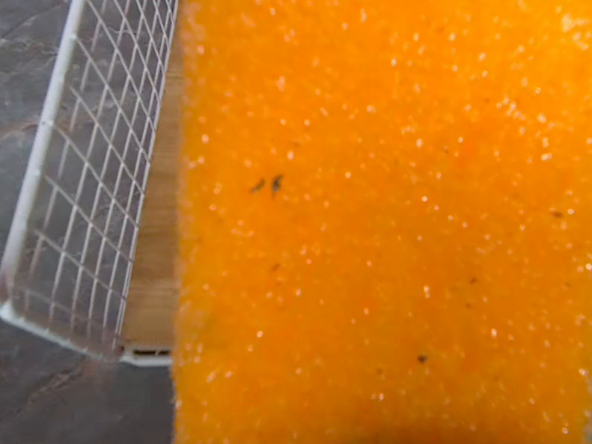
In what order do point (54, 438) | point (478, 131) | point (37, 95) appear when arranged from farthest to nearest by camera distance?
1. point (37, 95)
2. point (54, 438)
3. point (478, 131)

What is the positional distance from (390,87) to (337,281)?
2.6cm

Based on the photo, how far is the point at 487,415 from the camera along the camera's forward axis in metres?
0.07

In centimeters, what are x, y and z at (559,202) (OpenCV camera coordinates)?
(3.9, -0.3, 6.9)

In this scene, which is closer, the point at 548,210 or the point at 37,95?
the point at 548,210

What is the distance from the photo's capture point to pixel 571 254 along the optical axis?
70mm

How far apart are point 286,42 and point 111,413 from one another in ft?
0.54

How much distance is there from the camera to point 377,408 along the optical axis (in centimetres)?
7.3

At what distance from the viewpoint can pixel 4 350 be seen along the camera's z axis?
20.4 cm

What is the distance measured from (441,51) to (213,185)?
3.6 cm

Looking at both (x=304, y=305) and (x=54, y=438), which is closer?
(x=304, y=305)

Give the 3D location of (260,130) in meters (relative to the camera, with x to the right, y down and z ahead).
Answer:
(-0.004, -0.012, 0.070)

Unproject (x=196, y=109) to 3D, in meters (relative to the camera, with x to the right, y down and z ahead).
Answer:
(-0.013, -0.014, 0.071)

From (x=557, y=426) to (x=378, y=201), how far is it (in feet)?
0.14

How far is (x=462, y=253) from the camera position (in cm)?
7.0

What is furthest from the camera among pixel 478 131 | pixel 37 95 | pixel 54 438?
pixel 37 95

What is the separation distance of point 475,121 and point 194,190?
0.04 m

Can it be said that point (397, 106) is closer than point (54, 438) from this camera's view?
Yes

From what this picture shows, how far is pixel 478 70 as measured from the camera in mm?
67

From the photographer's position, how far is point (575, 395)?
2.82 inches

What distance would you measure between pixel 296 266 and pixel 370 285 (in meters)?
0.01

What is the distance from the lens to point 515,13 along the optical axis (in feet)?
0.21

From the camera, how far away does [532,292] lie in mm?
70
